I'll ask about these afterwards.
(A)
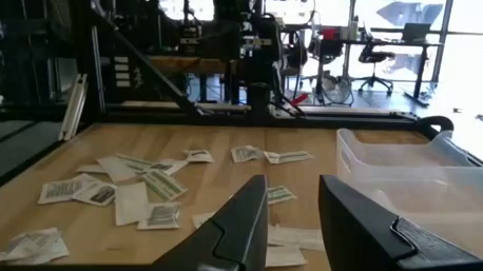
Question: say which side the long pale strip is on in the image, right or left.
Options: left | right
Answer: left

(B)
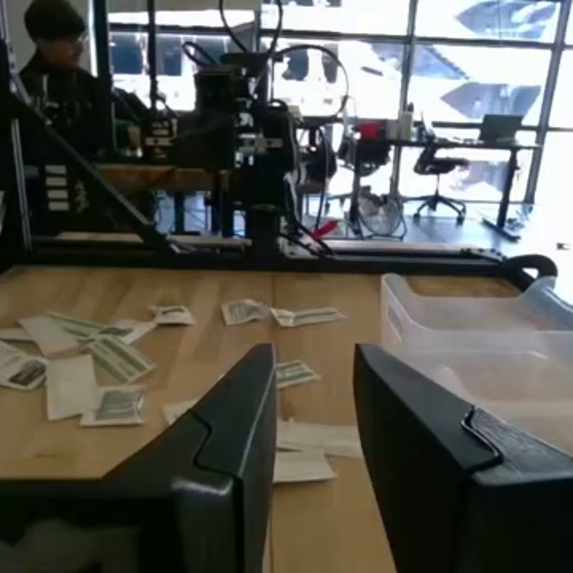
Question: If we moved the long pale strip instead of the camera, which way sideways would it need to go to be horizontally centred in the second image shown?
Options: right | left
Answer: right

